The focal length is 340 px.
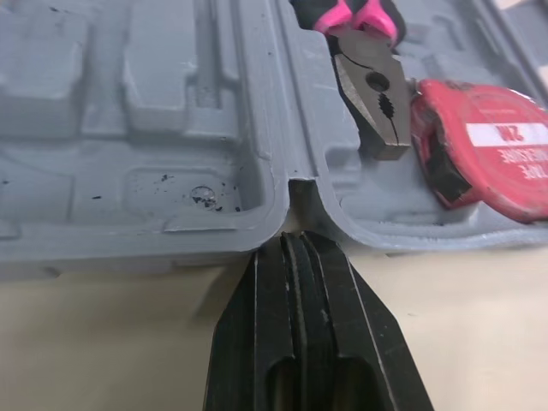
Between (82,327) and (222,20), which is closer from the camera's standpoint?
(82,327)

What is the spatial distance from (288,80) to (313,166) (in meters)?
0.033

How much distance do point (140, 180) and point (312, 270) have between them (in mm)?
51

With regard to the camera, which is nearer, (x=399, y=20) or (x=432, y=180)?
(x=432, y=180)

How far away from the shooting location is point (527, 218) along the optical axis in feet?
0.348

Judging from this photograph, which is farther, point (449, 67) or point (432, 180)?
point (449, 67)

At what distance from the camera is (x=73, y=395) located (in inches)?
2.98

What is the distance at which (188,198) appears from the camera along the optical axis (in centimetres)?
9.2

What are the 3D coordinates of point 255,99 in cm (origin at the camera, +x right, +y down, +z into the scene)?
(-0.5, -3.1, 9.7)

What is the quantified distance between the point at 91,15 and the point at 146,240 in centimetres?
8.5

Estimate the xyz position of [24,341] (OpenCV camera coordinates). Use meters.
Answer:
(-0.058, 0.031, 0.077)

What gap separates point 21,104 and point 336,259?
0.086m

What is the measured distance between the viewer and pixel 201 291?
9.0cm

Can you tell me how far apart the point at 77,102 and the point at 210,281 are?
0.059m

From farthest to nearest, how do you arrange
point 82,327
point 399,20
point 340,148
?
point 399,20 > point 340,148 > point 82,327

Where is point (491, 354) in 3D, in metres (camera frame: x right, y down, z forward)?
(0.072, 0.049, 0.109)

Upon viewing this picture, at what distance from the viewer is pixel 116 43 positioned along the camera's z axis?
0.103 metres

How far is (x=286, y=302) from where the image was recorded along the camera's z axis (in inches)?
2.61

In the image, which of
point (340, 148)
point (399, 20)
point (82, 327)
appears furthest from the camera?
point (399, 20)

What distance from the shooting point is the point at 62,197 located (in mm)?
81

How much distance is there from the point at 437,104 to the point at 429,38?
6.2 centimetres

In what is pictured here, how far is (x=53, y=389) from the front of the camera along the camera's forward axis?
7.5 cm

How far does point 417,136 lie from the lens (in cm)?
12.4
